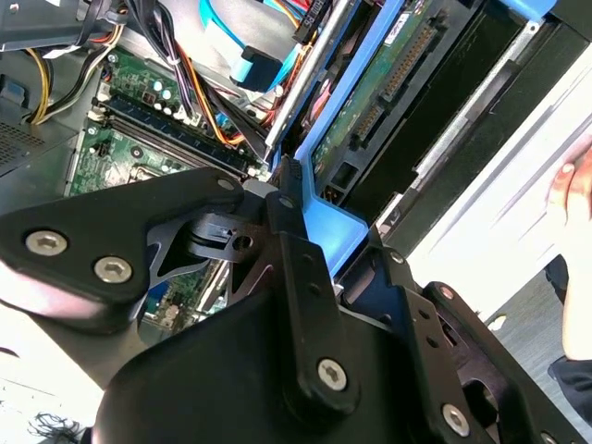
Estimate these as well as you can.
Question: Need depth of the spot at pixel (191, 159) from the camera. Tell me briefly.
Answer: Estimated at 346 mm.

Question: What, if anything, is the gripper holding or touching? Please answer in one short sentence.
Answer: The gripper appears to be touching or grasping a blue plastic part inside the open equipment.

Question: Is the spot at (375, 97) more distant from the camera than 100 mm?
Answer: yes

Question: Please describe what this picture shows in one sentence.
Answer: The picture shows a robotic gripper reaching into an open computer chassis containing circuit boards, coloured cables and blue plastic parts, with part of a person's hand visible at the right edge.

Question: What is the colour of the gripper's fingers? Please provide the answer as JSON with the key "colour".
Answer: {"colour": "black"}

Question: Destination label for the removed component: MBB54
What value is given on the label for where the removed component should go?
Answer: MBB54

